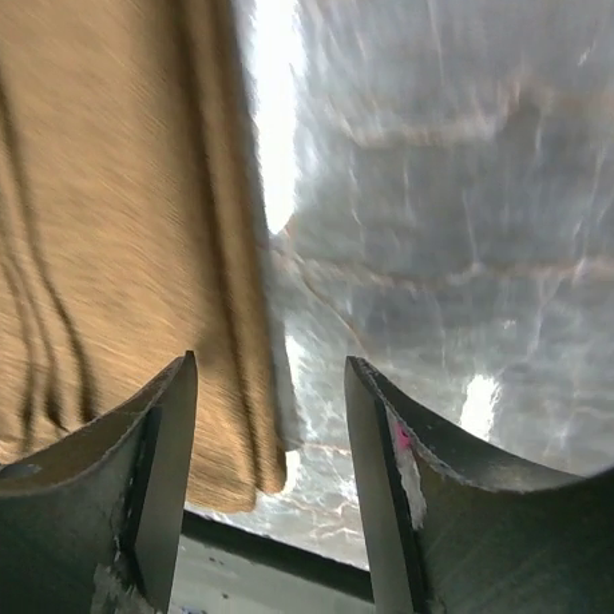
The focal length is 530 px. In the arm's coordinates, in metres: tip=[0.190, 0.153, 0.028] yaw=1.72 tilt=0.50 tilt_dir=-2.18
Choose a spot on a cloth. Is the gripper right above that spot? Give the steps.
Cloth: pixel (52, 225)
Spot straight below the gripper: (291, 334)
Offset right in the picture ≈ -0.078 m
Offset up in the picture ≈ 0.029 m
Picture right, in the arm's axes = (cos(yaw), sin(yaw)) = (cos(1.72), sin(1.72)) = (-0.149, 0.989)
Picture up, in the arm's axes = (-sin(yaw), cos(yaw)) = (-0.989, -0.149)
Move = offset right × picture right + offset up × picture up = -0.078 × (-0.149, 0.989) + 0.029 × (-0.989, -0.149) = (-0.017, -0.081) m
Target = tip + move = (0.190, 0.153) + (-0.017, -0.081) = (0.173, 0.072) m
Distance to move = √((-0.017)² + (-0.081)²) = 0.083 m
Lined up (within 0.02 m)? 0.083 ≥ 0.02, so no
